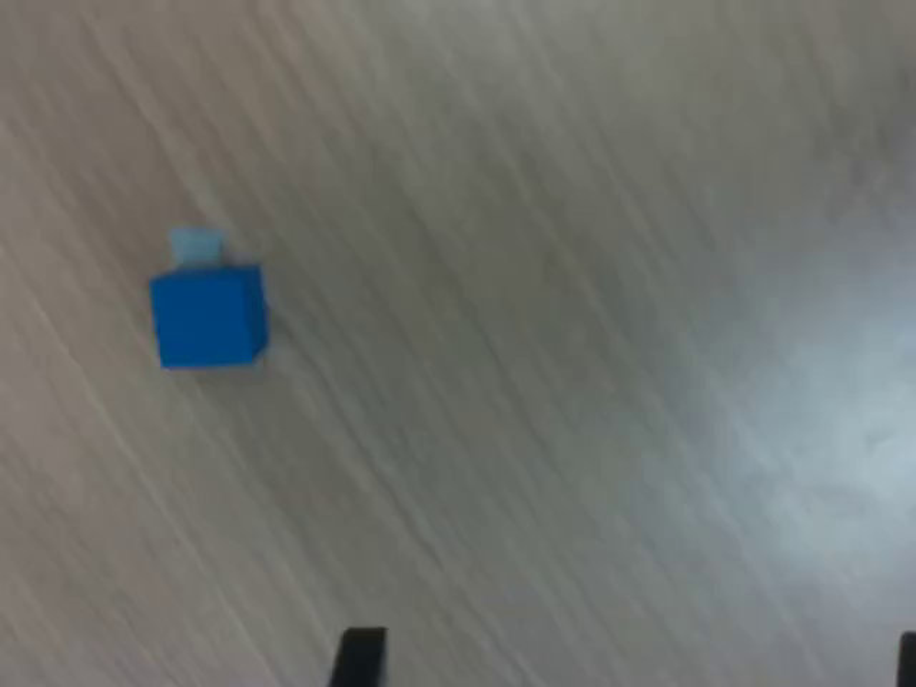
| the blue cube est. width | 0.033 m |
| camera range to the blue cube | 0.242 m |
